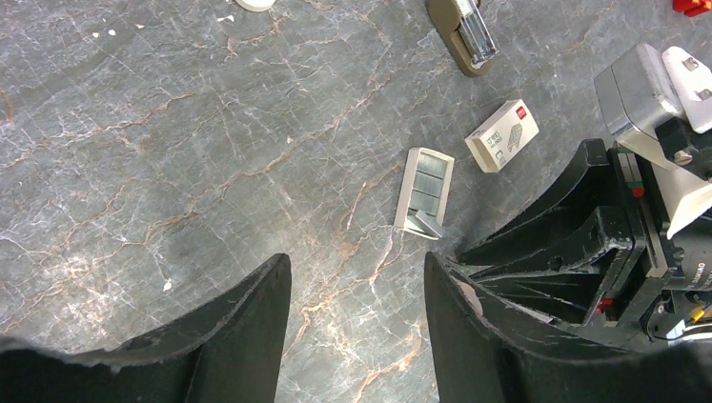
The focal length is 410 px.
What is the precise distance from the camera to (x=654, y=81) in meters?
0.15

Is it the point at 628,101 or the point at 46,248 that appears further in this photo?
the point at 46,248

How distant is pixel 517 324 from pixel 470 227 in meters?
0.23

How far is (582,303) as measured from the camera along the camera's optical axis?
24.0 cm

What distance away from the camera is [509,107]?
309 mm

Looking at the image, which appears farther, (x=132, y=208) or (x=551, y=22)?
(x=551, y=22)

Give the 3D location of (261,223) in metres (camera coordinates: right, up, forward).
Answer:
(-0.055, -0.013, 0.240)

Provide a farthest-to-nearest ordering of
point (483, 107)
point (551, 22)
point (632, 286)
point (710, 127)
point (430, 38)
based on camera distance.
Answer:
1. point (551, 22)
2. point (483, 107)
3. point (430, 38)
4. point (632, 286)
5. point (710, 127)

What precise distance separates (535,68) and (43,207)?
1.137 feet

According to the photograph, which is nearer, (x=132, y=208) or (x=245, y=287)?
(x=245, y=287)

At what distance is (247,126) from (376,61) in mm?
97

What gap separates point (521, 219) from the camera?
0.26 meters

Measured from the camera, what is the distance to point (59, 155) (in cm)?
19.8

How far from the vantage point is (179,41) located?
22.2 cm

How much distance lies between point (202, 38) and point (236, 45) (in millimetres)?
18

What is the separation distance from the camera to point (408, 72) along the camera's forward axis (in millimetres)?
284

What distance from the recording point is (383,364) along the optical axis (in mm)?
274

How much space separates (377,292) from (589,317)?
0.427 ft

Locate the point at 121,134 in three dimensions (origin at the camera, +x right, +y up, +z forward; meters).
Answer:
(-0.119, 0.034, 0.210)

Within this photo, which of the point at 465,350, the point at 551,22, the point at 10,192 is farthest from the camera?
the point at 551,22

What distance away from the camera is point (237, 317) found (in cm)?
8.8

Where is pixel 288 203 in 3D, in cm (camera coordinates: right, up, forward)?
(-4.0, -0.1, 24.7)

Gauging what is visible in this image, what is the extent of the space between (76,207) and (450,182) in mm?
228
